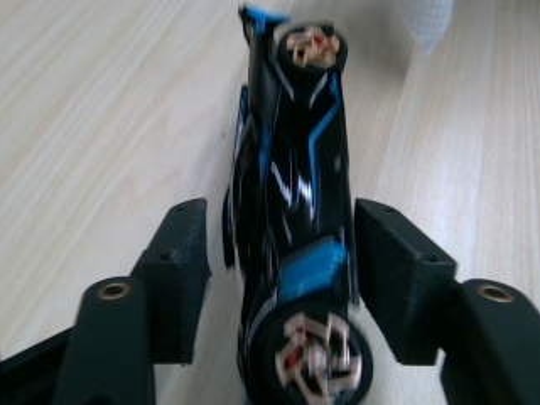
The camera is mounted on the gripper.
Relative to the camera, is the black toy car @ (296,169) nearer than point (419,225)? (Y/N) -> Y
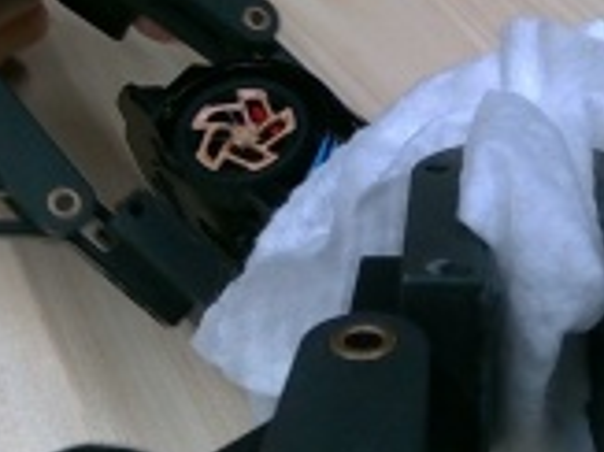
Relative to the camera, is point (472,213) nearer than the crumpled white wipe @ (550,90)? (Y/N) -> Y
